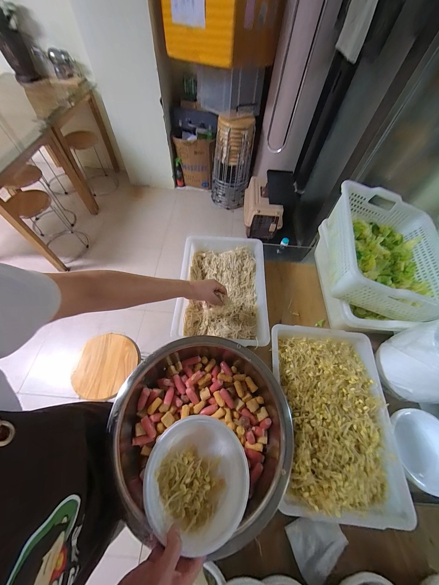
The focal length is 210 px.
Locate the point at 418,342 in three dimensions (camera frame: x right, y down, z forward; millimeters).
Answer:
(456, 115, 483)

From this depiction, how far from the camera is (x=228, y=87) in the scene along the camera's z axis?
199.4cm

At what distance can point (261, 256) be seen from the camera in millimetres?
778

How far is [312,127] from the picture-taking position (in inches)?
62.63

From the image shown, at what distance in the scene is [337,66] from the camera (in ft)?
3.83

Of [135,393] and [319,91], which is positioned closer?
[135,393]

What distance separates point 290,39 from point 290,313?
2017 mm

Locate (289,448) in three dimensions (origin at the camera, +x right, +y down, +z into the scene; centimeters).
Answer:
(14.6, 32.7, 44.2)

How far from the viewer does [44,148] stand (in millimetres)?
1754

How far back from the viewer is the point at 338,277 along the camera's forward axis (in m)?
0.56

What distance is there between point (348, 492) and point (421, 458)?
270 mm

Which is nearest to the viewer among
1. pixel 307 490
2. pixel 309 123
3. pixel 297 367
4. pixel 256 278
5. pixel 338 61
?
pixel 307 490

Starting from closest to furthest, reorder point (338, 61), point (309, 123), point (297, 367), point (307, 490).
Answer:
point (307, 490)
point (297, 367)
point (338, 61)
point (309, 123)

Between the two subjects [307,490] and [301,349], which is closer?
[307,490]

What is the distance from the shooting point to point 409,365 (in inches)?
20.21

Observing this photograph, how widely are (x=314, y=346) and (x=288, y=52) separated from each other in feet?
6.92

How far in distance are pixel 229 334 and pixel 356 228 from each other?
0.56 metres

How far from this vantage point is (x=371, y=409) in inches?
20.24

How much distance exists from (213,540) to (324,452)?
0.925ft

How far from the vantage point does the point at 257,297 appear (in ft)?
2.31

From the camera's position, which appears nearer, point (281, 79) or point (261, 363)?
point (261, 363)

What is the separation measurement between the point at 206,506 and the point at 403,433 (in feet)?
1.97

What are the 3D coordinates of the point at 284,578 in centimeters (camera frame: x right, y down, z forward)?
(12.2, 54.3, 40.0)
